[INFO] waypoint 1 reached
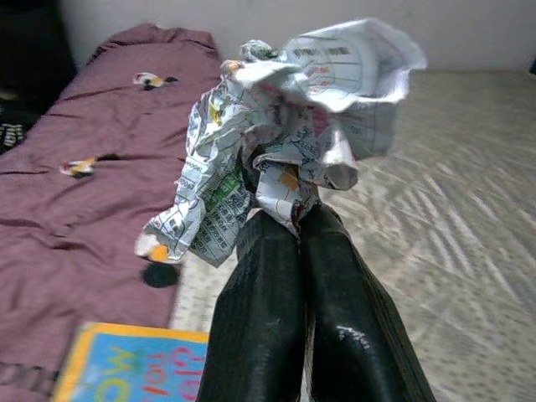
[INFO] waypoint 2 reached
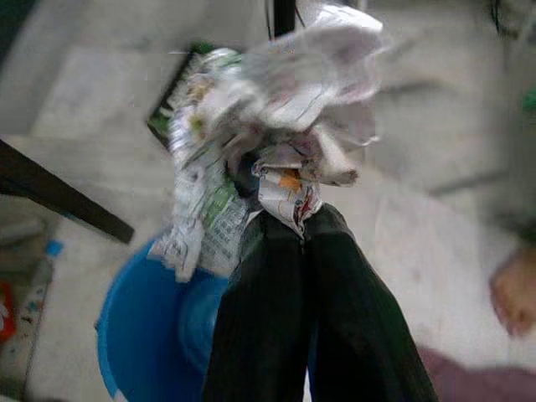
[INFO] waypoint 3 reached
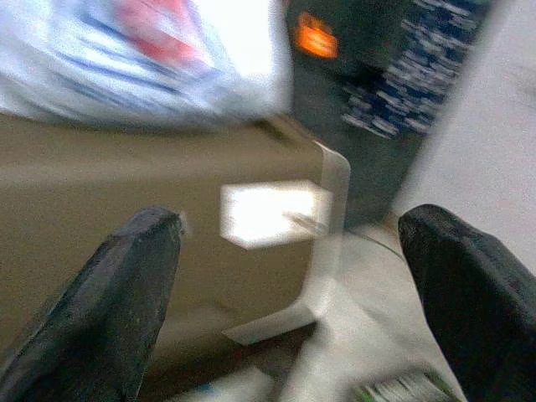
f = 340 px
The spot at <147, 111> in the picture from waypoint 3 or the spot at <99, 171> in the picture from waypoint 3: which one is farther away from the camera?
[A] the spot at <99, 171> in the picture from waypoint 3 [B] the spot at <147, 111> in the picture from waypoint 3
[B] the spot at <147, 111> in the picture from waypoint 3
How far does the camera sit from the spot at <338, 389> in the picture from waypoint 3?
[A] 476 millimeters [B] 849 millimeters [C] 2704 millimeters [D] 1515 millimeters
[B] 849 millimeters
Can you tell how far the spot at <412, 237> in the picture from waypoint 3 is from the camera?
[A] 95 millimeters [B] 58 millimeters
[A] 95 millimeters
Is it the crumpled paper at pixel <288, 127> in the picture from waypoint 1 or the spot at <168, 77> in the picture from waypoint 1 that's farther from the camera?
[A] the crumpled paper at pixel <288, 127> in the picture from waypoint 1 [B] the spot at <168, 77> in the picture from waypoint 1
[B] the spot at <168, 77> in the picture from waypoint 1
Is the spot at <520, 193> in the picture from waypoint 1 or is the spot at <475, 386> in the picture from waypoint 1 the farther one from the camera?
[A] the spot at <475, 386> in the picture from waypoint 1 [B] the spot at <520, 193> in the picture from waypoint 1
[B] the spot at <520, 193> in the picture from waypoint 1
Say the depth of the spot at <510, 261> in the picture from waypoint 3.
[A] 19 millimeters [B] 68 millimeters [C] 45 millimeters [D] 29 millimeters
[B] 68 millimeters
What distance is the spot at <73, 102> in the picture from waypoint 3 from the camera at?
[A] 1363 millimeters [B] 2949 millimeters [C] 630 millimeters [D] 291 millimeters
[D] 291 millimeters
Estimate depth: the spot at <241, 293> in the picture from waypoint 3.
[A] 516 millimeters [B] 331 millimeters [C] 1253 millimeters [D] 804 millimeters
[B] 331 millimeters
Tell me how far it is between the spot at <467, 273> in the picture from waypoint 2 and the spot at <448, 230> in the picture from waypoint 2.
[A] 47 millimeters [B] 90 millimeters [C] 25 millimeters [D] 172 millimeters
[B] 90 millimeters
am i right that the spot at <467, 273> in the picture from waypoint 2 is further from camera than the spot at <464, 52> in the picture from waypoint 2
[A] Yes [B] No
[B] No
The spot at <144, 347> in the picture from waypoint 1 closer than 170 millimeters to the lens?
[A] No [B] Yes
[A] No
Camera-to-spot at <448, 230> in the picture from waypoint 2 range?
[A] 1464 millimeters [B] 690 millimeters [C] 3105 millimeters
[B] 690 millimeters
